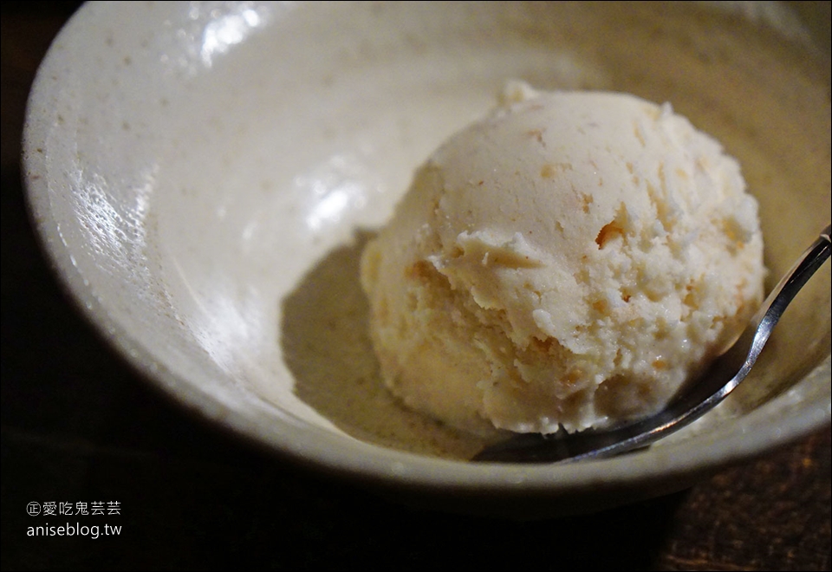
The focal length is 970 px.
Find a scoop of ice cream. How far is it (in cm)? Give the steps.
Position in the image: (562, 266)
Endpoints: (375, 346), (743, 190)
Size in pixels = √((743 − 375)² + (346 − 190)²) = 400 px
Physical size ≈ 5.5 cm
Depth = focal length × physical size / size in pixels = 970 × 5.5 / 400 = 13.3 cm
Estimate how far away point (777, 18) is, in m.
0.16
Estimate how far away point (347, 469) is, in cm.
10.6
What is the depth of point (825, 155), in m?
0.15
